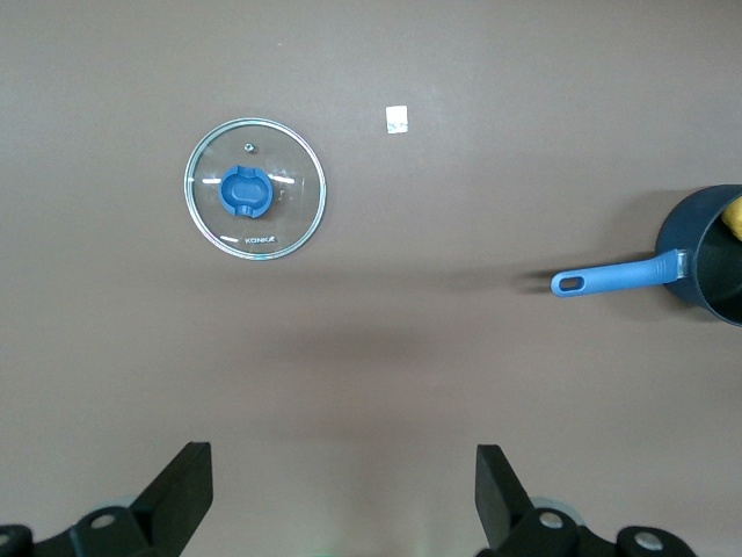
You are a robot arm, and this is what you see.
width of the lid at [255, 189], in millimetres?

Approx. 174mm

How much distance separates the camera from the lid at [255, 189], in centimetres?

Approx. 51.5cm

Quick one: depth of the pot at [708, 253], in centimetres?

Approx. 59.1cm

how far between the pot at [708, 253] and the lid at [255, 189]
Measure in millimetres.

Approx. 589mm

